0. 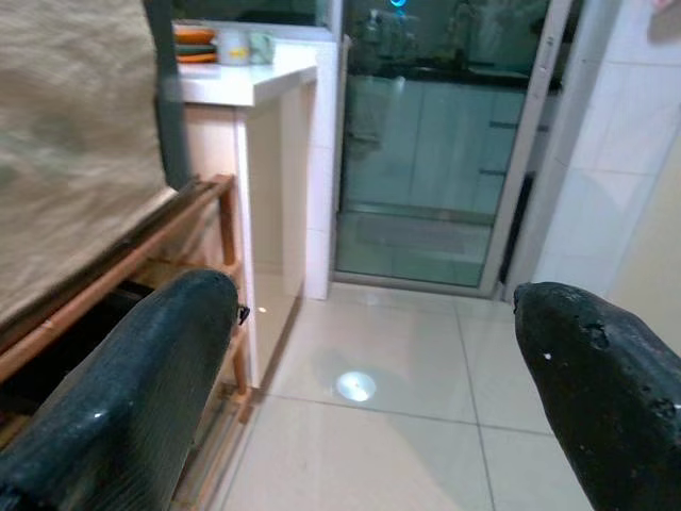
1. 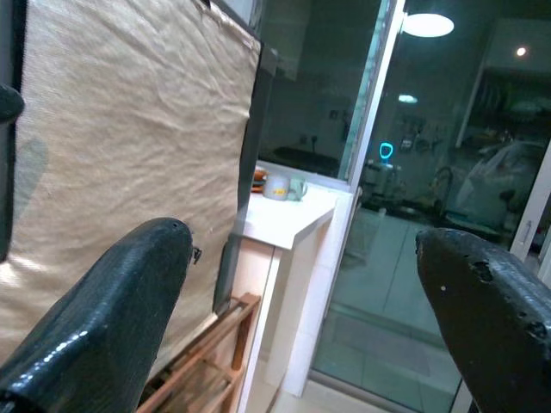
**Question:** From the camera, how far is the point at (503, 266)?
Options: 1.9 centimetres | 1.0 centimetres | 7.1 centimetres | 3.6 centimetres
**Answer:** 7.1 centimetres

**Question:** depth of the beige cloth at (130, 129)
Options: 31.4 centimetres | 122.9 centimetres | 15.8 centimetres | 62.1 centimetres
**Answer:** 31.4 centimetres

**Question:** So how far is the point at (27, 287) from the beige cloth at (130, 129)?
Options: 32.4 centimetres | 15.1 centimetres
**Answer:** 15.1 centimetres

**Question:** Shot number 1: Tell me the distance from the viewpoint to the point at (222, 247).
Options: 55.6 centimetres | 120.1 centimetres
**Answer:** 55.6 centimetres

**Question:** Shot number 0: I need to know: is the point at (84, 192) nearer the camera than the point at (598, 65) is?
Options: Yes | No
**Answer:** Yes

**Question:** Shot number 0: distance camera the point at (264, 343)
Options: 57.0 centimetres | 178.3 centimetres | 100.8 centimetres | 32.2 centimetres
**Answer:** 100.8 centimetres

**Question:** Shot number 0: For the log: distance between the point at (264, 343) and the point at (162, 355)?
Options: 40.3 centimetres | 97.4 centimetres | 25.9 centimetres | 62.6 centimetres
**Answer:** 97.4 centimetres

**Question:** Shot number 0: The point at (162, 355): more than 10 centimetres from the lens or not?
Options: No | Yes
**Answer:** No

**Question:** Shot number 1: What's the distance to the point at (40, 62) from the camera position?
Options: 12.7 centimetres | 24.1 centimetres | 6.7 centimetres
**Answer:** 24.1 centimetres

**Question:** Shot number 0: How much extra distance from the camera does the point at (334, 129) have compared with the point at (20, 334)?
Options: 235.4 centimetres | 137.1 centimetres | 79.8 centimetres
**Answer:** 79.8 centimetres

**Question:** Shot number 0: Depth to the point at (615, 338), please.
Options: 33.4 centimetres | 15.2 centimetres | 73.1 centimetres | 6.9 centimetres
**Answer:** 6.9 centimetres

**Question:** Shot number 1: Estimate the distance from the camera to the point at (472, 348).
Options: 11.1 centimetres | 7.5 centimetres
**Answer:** 7.5 centimetres

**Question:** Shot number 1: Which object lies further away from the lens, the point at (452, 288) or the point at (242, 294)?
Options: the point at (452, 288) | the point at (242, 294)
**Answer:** the point at (242, 294)

